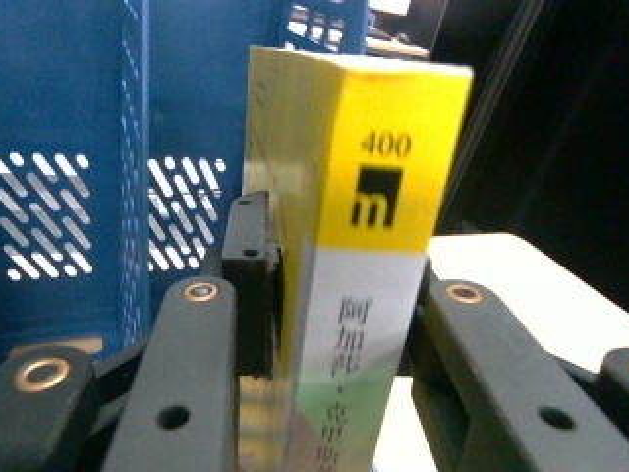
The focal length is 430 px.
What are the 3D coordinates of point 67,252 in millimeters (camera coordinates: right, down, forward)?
(-157, 11, 259)

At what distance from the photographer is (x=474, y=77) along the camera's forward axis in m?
1.534

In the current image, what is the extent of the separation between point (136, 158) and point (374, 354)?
121mm

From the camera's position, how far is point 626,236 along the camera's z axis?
1.276 meters

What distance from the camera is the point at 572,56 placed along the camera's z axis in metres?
1.309

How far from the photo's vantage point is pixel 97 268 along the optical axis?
273 mm

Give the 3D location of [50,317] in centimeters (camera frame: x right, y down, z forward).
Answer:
(-18.2, 5.6, 27.9)

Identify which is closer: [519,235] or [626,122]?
[626,122]

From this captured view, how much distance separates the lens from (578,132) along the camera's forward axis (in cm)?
134.1

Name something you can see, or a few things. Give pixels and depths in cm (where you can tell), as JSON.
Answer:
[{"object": "book", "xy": [386, 148]}, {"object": "file box", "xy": [12, 97], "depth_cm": 20.1}]

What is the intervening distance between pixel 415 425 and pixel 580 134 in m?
1.332

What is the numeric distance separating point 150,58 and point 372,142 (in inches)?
8.07

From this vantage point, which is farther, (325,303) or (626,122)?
(626,122)

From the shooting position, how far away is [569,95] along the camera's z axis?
1339 mm

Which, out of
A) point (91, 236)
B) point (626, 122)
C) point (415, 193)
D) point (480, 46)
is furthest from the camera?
point (480, 46)

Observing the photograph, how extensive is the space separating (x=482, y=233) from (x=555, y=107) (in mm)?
488

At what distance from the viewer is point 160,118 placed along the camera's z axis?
24.0 centimetres

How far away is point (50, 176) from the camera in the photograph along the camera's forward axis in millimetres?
229
